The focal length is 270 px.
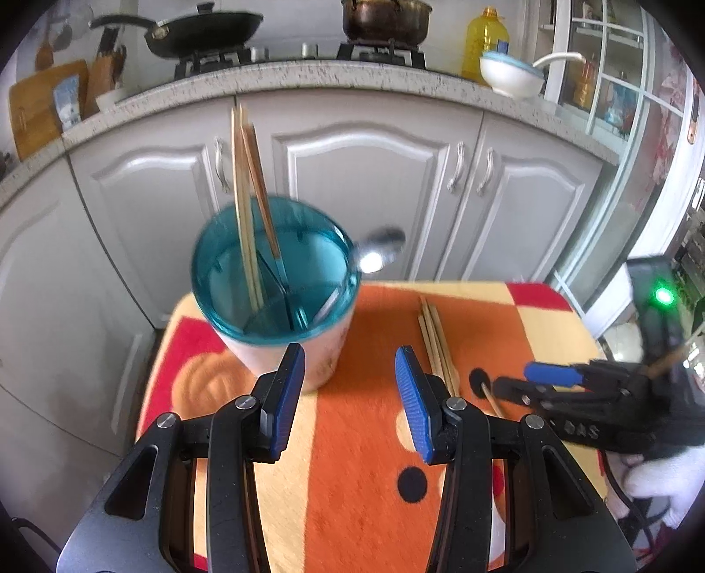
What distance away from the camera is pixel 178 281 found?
0.623 m

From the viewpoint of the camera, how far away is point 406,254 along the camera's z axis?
0.629m

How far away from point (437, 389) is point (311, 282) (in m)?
0.161

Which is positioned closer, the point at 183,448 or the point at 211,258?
the point at 183,448

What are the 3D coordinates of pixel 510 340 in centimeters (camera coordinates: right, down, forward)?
(20.1, 6.5, 28.9)

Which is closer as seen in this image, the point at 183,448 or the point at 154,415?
the point at 183,448

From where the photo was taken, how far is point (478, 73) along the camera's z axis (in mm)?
606

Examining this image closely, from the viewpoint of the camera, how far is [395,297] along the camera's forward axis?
32.8 centimetres

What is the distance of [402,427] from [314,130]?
445mm

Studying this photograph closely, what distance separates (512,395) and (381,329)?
0.164m

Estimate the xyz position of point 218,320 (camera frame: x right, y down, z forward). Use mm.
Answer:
(-79, 20, 151)

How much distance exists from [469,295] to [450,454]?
30.6 cm

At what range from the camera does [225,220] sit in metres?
0.193

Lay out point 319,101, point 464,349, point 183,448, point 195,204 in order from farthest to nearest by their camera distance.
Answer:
point 195,204 → point 319,101 → point 464,349 → point 183,448

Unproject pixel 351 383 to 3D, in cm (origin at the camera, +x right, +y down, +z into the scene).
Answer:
(0.3, 9.1, 25.0)

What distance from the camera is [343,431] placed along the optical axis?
217mm

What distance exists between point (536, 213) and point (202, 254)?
0.715 metres

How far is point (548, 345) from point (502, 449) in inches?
12.29

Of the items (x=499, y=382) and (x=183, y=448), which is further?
(x=499, y=382)

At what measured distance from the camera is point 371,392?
0.245 m

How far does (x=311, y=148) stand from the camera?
0.426 m

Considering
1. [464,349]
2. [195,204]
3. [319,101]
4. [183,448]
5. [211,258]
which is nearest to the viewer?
[183,448]

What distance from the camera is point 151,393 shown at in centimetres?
21.6
